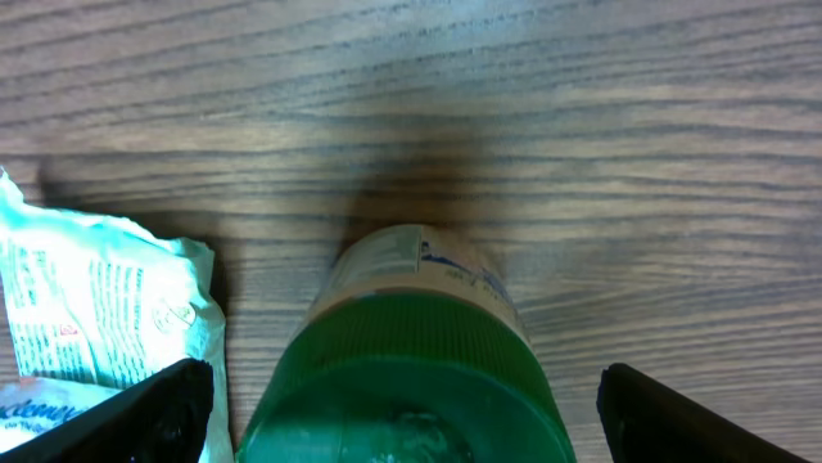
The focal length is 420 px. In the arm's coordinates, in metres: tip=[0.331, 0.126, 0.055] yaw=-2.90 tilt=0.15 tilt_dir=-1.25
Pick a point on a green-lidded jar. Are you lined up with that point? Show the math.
Green-lidded jar: at (409, 385)
Going straight down, the gripper lands at: (406, 383)
Error right in the image ≈ 0.000 m
Error up in the image ≈ 0.014 m
Image right, in the arm's axes = (cos(yaw), sin(yaw)) = (cos(-2.90), sin(-2.90)) = (-0.971, -0.239)
Image up, in the arm's axes = (-sin(yaw), cos(yaw)) = (0.239, -0.971)
Move = error right × image right + error up × image up = 0.000 × (-0.971, -0.239) + 0.014 × (0.239, -0.971) = (0.003, -0.014) m
Goal = tip + move = (0.331, 0.126) + (0.003, -0.014) = (0.334, 0.112) m
Length of the move = √(0.003² + (-0.014)²) = 0.014 m
Lined up (within 0.02 m)? 0.014 < 0.02, so yes
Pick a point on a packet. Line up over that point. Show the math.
Packet: at (112, 309)
Going straight down, the gripper lands at: (406, 383)
Error right in the image ≈ -0.094 m
Error up in the image ≈ -0.002 m
Image right, in the arm's axes = (cos(yaw), sin(yaw)) = (cos(-2.90), sin(-2.90)) = (-0.971, -0.239)
Image up, in the arm's axes = (-sin(yaw), cos(yaw)) = (0.239, -0.971)
Move = error right × image right + error up × image up = -0.094 × (-0.971, -0.239) + (-0.002) × (0.239, -0.971) = (0.091, 0.024) m
Goal = tip + move = (0.331, 0.126) + (0.091, 0.024) = (0.422, 0.150) m
Length of the move = √(0.091² + 0.024²) = 0.094 m
Lined up to begin with (within 0.02 m)? 0.094 ≥ 0.02, so no
